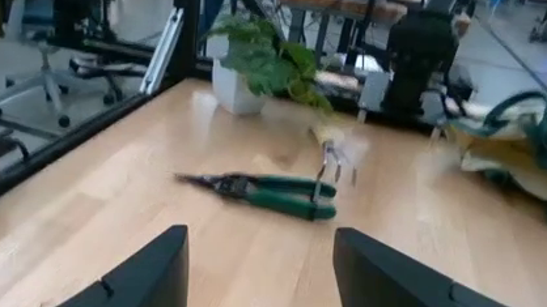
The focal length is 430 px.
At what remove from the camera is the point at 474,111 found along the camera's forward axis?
0.719 metres

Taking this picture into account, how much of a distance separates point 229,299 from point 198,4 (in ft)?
1.666

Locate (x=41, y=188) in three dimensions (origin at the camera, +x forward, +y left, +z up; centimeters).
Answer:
(38.5, 22.4, -3.4)

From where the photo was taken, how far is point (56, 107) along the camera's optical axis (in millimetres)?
2258

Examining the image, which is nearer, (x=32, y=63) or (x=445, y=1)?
(x=445, y=1)

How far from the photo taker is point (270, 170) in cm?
48.6

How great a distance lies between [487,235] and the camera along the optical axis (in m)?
0.439

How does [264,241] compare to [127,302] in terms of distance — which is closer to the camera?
[127,302]

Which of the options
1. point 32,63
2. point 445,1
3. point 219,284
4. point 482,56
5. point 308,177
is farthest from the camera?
point 482,56

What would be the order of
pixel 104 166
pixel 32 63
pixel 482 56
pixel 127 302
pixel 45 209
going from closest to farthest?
pixel 127 302 → pixel 45 209 → pixel 104 166 → pixel 32 63 → pixel 482 56

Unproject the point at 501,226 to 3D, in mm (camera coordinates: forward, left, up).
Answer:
(459, -233, -76)

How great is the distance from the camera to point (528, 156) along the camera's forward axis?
50.0cm

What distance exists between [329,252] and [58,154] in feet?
0.997

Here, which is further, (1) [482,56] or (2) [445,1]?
(1) [482,56]

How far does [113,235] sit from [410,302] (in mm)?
320

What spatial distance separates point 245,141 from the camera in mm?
540

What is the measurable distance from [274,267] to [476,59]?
4.783 meters

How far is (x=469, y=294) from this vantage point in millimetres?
72

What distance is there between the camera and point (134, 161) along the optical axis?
1.495 ft

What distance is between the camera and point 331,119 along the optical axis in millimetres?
647

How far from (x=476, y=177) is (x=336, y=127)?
7.43 inches

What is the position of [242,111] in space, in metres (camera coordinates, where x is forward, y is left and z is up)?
(0.604, 0.045, 0.059)

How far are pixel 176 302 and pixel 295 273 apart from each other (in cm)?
27.0
